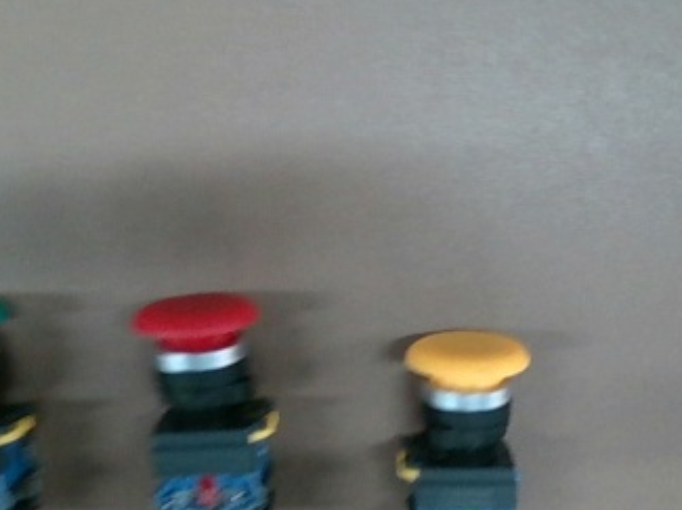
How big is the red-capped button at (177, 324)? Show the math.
Real size ≈ 3.7 cm
Edges: (133, 328), (256, 318)
Apparent size = √((256 - 133)² + (328 - 318)²) = 123 px
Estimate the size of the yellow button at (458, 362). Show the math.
Real size ≈ 3.9 cm
Edges: (406, 362), (529, 362)
Apparent size = 529 - 406 = 123 px
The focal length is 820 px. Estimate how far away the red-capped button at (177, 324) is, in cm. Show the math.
Distance = focal length · real size / apparent size = 820 · 3.7 / 123 = 24.7 cm
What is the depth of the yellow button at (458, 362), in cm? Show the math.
Distance = focal length · real size / apparent size = 820 · 3.9 / 123 = 26.0 cm
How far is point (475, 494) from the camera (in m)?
0.27
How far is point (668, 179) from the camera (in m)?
0.27
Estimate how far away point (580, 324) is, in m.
0.28
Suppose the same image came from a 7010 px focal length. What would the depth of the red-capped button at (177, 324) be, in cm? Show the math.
Distance = focal length · real size / apparent size = 7010 · 3.7 / 123 = 210.9 cm
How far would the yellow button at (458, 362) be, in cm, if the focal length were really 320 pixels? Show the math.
Distance = focal length · real size / apparent size = 320 · 3.9 / 123 = 10.1 cm
